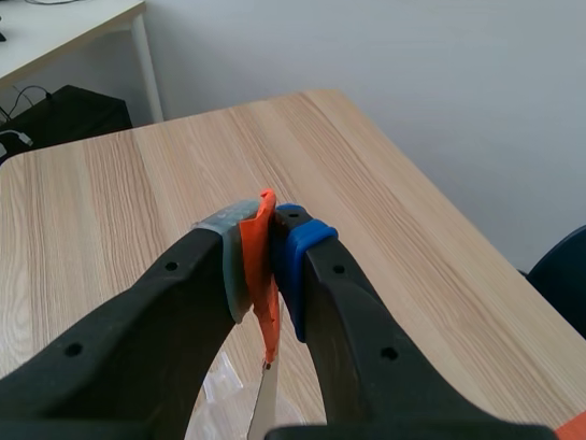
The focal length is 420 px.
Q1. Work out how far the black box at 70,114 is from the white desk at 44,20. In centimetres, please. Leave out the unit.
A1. 26.1

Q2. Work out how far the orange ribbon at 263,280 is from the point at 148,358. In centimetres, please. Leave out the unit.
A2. 4.9

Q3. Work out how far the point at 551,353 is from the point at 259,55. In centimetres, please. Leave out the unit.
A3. 92.2

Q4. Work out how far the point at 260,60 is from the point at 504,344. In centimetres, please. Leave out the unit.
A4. 89.4

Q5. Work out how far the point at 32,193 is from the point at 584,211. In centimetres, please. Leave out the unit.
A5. 115.1

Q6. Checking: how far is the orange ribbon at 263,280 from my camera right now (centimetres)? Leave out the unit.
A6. 12.0

